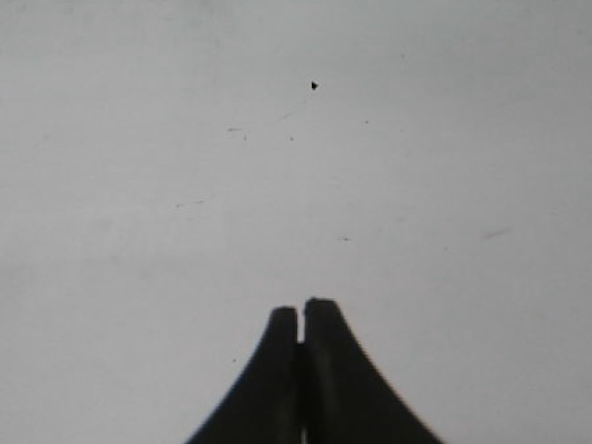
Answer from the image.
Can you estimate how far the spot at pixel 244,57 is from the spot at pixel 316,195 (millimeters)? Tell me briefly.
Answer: The straight-line distance between the spot at pixel 316,195 and the spot at pixel 244,57 is 105mm.
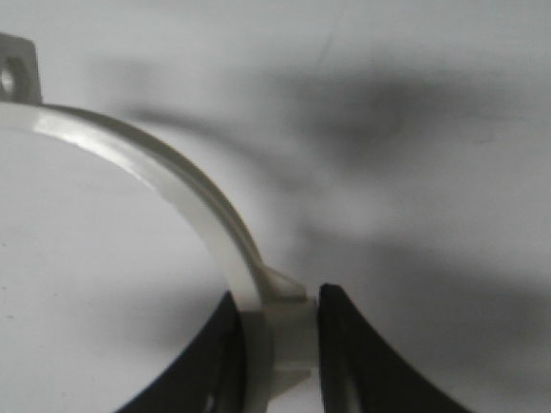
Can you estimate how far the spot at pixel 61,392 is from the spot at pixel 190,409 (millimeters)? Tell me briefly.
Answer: The straight-line distance between the spot at pixel 190,409 and the spot at pixel 61,392 is 132mm.
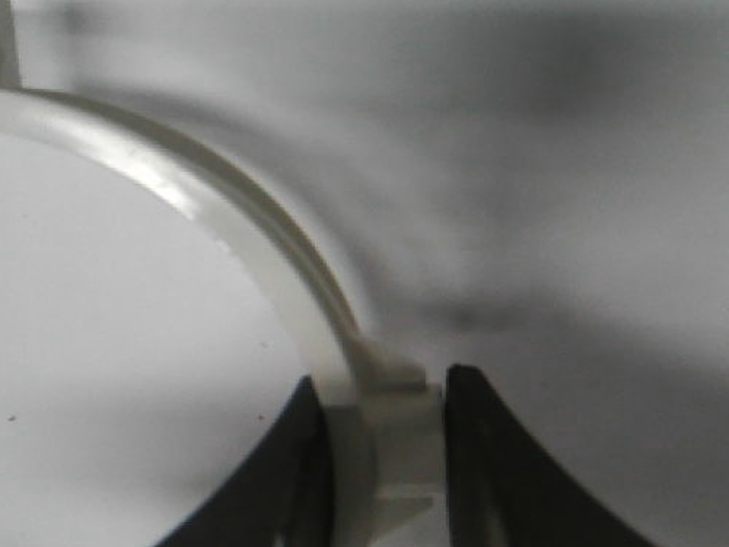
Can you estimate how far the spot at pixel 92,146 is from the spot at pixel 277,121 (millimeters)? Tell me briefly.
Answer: The straight-line distance between the spot at pixel 277,121 and the spot at pixel 92,146 is 41mm.
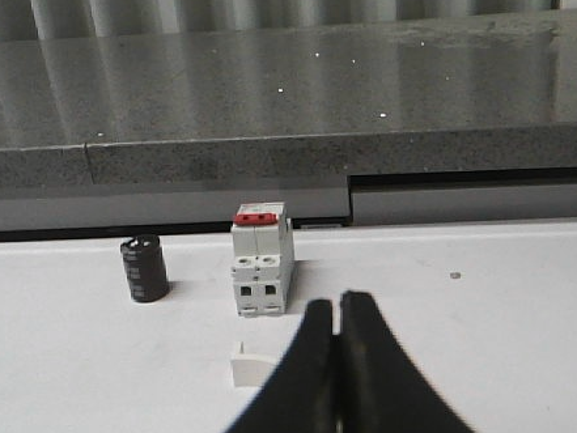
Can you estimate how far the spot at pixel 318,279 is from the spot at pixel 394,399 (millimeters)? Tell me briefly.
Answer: The straight-line distance between the spot at pixel 394,399 and the spot at pixel 318,279 is 443mm.
